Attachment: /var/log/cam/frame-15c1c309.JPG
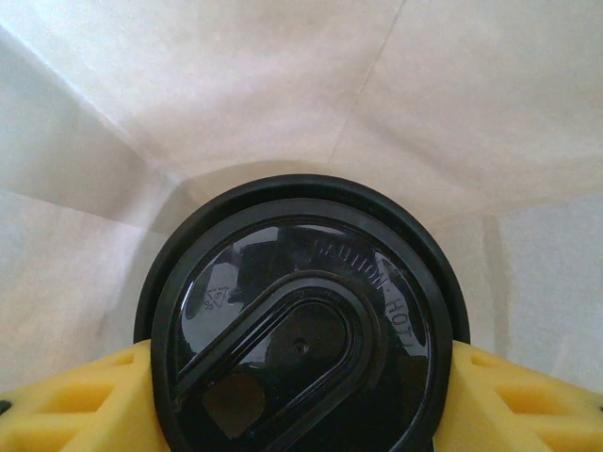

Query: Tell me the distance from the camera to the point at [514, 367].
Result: ~7.7 cm.
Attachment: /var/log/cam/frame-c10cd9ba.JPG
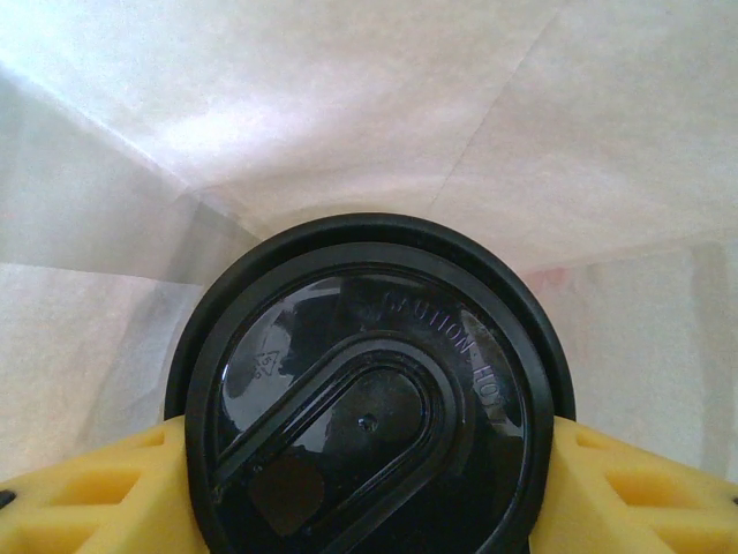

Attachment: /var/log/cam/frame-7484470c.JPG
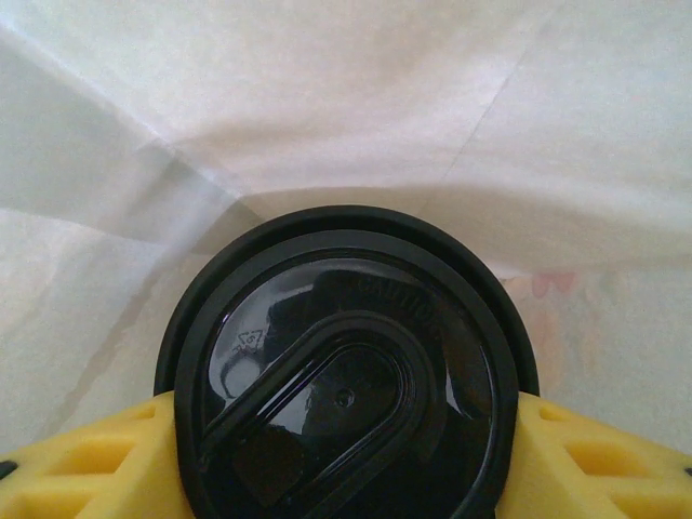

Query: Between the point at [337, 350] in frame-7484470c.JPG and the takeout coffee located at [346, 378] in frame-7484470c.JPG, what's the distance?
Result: ~0.6 cm.
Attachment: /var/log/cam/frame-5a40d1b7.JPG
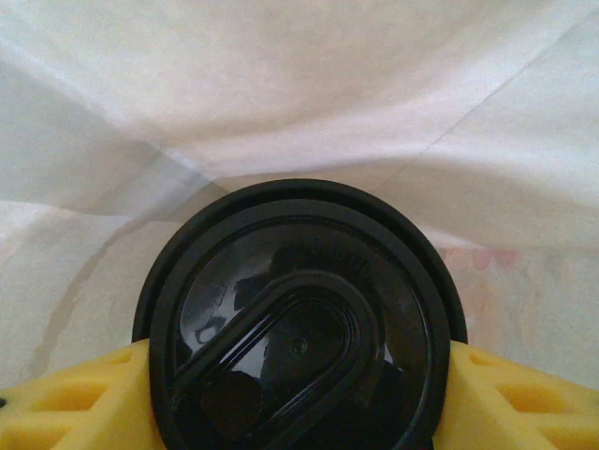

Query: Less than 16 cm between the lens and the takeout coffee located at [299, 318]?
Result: Yes.
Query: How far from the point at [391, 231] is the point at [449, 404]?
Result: ~4.2 cm.
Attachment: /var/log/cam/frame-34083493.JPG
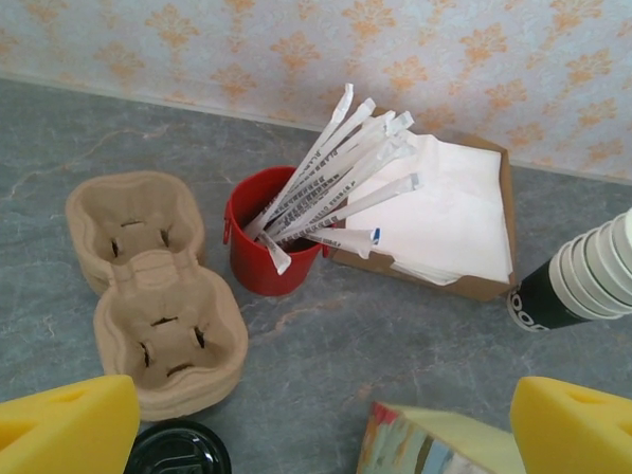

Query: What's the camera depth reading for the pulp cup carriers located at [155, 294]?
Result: ~33.7 cm.
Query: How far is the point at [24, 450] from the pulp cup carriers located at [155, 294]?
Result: ~29.0 cm.
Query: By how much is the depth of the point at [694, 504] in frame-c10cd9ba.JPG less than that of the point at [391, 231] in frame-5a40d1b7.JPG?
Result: 2.7 cm.
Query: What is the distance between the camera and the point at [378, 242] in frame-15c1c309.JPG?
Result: ~8.8 cm.
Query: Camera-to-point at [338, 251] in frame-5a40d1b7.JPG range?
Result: ~8.5 cm.
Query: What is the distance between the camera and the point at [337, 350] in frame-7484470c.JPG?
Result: ~8.7 cm.
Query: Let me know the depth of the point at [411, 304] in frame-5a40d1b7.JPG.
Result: ~8.4 cm.
